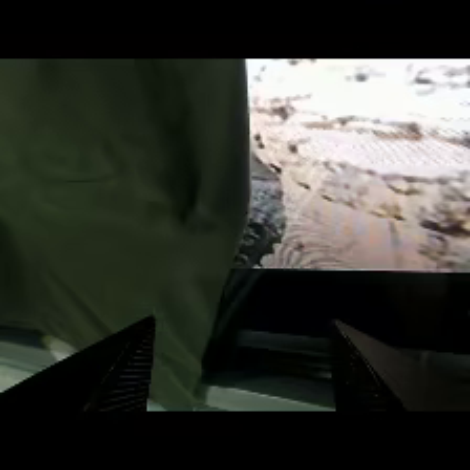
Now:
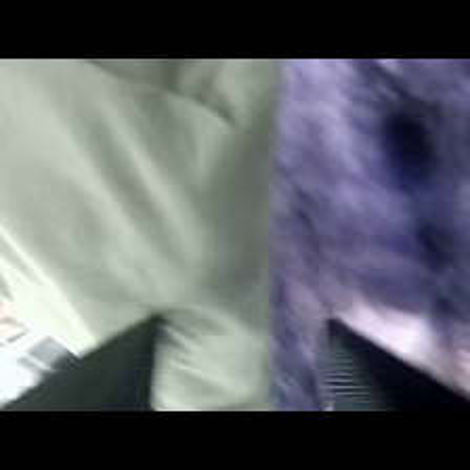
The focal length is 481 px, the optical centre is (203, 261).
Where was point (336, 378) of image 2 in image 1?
on the gripper
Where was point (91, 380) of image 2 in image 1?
on the gripper
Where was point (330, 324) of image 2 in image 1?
on the gripper
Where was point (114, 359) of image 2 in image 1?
on the gripper
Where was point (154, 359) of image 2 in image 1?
on the gripper
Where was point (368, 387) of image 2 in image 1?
on the gripper
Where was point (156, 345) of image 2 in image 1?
on the gripper
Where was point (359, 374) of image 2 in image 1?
on the gripper
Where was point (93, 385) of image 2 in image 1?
on the gripper
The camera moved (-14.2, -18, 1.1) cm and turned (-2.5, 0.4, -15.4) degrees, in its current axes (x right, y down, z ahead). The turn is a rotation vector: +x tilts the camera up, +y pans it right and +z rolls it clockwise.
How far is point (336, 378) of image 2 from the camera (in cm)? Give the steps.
Match in image 1: it moves with the camera, so can't triangulate
Depth ≈ 14.7 cm
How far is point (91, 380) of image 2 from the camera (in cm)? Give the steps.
Match in image 1: it moves with the camera, so can't triangulate
Depth ≈ 11.2 cm
